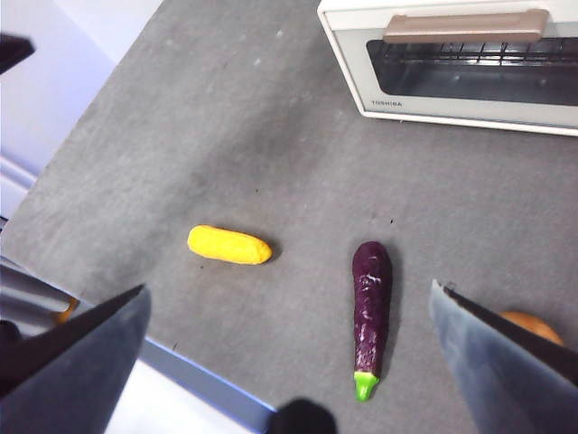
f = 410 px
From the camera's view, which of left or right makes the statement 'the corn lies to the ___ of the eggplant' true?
left
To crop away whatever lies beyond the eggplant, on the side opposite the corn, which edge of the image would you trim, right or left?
right
